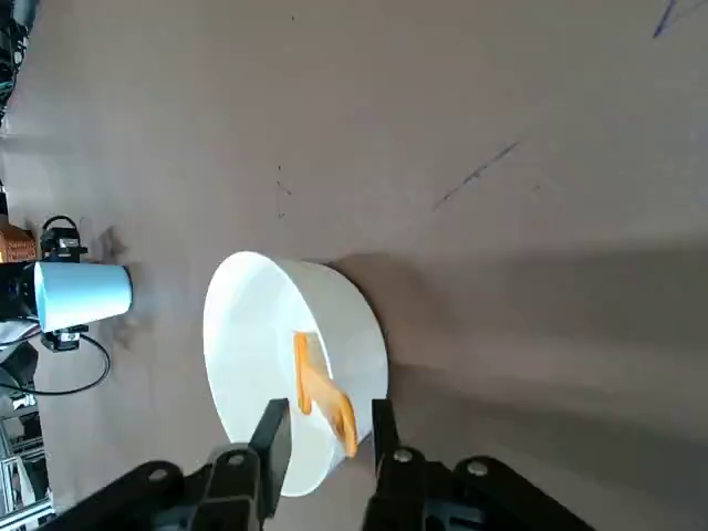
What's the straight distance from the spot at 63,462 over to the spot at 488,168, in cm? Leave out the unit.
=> 129.2
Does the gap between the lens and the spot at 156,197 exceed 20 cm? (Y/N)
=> Y
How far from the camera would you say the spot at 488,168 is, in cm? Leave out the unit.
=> 16.1
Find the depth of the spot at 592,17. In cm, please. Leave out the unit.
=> 13.1
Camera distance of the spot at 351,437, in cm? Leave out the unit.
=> 14.6
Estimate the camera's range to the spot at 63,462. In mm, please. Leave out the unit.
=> 1054
